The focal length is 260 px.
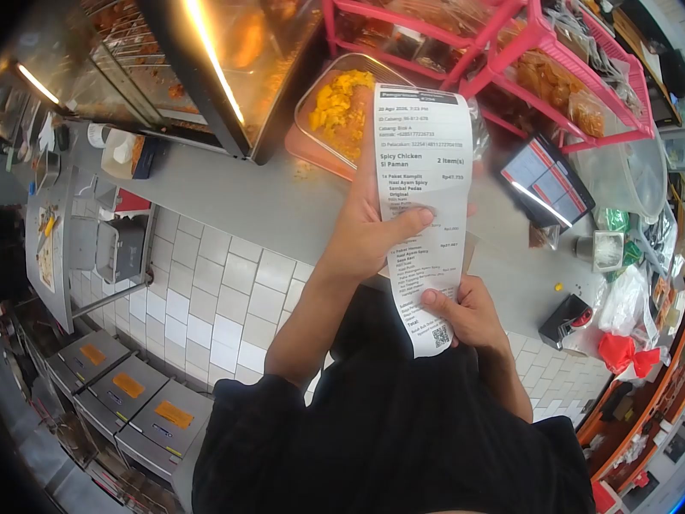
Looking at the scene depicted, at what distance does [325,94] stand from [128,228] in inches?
54.36

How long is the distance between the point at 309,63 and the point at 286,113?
0.131 meters

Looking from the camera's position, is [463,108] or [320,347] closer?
[463,108]

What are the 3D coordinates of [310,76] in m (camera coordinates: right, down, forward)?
(-0.074, -0.373, 0.454)

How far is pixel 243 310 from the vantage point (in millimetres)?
1518

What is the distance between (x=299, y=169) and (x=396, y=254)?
358mm

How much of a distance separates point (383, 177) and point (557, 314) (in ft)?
2.354

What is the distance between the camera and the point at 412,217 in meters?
0.210

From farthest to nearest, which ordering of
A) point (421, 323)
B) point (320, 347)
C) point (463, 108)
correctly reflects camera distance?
point (320, 347) > point (421, 323) > point (463, 108)

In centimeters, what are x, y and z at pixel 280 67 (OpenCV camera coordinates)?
(-11.6, -33.1, 36.7)

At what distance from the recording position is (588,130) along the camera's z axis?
287 mm

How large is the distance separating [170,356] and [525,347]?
8.840ft

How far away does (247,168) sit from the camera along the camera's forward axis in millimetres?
534

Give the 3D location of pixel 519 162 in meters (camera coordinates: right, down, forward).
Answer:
(0.379, -0.205, 0.451)

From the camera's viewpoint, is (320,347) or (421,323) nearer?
(421,323)

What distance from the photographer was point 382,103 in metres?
0.187

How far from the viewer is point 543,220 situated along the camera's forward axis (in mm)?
495

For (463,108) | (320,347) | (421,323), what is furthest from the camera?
(320,347)

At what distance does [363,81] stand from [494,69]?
0.267 metres

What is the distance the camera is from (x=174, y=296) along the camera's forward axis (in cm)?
151.3

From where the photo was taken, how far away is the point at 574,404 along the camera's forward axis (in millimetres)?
1719

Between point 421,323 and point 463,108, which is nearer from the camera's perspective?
point 463,108

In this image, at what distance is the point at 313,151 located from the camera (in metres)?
0.513
